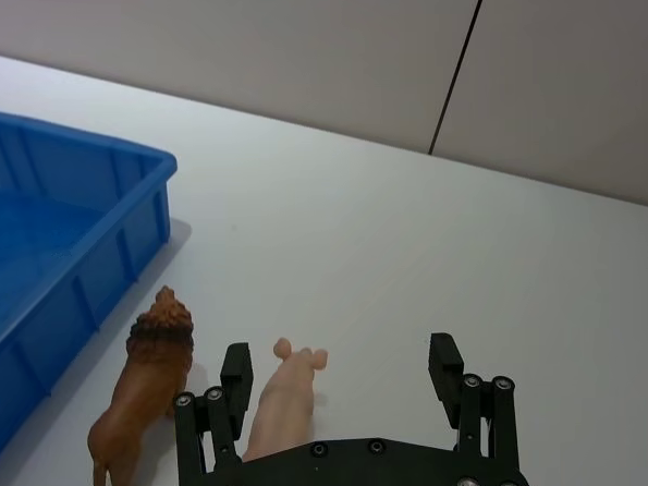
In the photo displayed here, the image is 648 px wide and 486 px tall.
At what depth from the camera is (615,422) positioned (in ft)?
0.931

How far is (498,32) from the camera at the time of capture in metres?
0.436

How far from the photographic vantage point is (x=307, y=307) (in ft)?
1.072

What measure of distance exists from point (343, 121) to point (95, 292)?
0.366 metres

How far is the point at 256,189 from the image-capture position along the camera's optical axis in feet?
1.412

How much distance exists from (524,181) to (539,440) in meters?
0.329

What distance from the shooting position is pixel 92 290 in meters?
0.263

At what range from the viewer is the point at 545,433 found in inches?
10.67

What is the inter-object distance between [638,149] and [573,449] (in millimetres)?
371

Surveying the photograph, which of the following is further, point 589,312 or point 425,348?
point 589,312

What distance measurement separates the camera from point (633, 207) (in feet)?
1.627

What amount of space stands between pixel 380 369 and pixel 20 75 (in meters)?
0.572

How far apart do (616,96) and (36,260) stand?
0.565 m

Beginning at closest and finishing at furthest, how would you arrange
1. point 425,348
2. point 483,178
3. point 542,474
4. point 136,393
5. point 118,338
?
1. point 136,393
2. point 542,474
3. point 118,338
4. point 425,348
5. point 483,178

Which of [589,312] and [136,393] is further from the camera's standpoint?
[589,312]

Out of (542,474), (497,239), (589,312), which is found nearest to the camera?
(542,474)

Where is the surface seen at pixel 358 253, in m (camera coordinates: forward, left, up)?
(0.380, -0.031, -0.009)

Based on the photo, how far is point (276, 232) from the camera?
1.264 ft

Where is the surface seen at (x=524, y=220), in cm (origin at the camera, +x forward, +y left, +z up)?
(45.0, -21.2, 2.4)

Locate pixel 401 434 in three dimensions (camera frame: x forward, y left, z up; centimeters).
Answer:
(25.9, -4.7, -11.6)

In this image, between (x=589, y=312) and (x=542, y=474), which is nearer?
(x=542, y=474)

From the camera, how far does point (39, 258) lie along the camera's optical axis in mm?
319

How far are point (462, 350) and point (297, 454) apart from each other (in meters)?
0.232
